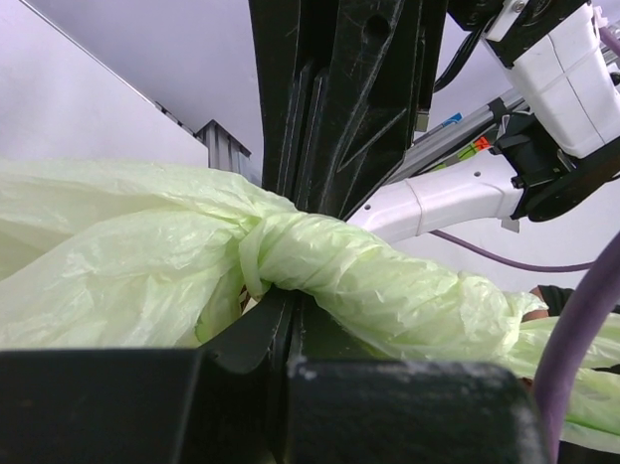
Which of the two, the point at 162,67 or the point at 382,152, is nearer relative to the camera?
the point at 382,152

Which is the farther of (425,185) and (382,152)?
(425,185)

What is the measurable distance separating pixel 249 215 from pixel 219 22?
1.690 feet

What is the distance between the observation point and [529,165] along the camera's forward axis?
1.312 feet

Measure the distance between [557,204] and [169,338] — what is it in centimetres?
42.8

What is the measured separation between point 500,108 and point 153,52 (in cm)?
57.1

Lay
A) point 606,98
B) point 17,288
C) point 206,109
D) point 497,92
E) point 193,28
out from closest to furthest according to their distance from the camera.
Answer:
point 17,288, point 606,98, point 193,28, point 206,109, point 497,92

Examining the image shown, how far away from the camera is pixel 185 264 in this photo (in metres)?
0.105

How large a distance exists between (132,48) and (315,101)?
1.704 feet

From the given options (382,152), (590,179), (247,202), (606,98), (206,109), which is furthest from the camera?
(206,109)

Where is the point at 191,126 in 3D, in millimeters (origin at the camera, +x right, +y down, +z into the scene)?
(-195, -174, 646)

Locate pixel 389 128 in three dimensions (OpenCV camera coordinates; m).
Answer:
(0.031, -0.040, 0.151)

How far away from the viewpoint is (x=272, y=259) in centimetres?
10.6

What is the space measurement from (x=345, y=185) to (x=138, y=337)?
0.079 meters

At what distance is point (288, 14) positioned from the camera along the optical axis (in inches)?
4.87

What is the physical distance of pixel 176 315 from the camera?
3.99 inches

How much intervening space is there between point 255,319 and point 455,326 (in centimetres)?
5.1

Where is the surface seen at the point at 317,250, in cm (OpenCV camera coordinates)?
(0.2, 0.5, 10.3)

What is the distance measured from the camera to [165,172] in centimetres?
11.4

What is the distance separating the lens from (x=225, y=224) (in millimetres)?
111

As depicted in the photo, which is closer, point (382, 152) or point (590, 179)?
point (382, 152)

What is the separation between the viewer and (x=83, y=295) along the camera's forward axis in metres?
0.093

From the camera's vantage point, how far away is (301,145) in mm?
132
